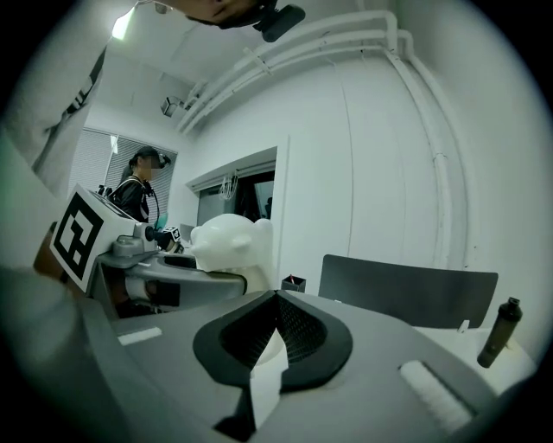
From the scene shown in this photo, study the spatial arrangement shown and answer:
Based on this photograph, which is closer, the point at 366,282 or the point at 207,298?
the point at 207,298

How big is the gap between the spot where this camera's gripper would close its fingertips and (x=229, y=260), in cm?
4.0

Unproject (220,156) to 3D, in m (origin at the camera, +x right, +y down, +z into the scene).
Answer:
(-0.701, -0.838, 1.447)

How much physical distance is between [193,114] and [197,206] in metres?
1.625

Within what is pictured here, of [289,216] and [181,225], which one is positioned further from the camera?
[181,225]

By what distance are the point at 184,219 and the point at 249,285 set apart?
103.12 inches

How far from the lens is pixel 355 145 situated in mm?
669

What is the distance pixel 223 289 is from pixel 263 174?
139.8cm

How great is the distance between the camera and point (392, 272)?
36.1cm

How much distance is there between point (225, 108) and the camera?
1.580 metres

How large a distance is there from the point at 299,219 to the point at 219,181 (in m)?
1.372

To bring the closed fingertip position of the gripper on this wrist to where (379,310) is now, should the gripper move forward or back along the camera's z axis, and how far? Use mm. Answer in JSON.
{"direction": "forward", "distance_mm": 263}

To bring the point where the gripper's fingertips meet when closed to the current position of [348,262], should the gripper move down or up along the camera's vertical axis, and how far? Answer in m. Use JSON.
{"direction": "down", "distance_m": 0.100}

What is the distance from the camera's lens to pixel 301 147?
0.871 meters

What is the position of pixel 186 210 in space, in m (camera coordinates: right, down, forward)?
(-1.690, -0.238, 2.136)

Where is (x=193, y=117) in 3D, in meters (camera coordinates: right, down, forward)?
(-1.358, -1.736, 1.564)

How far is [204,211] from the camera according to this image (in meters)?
2.080

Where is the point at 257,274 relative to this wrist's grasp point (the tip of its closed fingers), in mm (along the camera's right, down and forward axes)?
(-13, 1, 25)

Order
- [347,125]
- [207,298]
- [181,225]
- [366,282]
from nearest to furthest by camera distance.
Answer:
[207,298]
[366,282]
[347,125]
[181,225]

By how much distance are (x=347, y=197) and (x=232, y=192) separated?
1300 mm

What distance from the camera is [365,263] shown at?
0.426 m

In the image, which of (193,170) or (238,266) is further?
(193,170)

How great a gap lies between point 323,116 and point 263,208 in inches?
39.60

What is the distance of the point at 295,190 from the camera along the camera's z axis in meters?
0.880

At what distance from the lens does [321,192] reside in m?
0.782

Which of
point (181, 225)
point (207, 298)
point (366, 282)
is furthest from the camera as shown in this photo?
point (181, 225)

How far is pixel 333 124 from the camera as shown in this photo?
740 mm
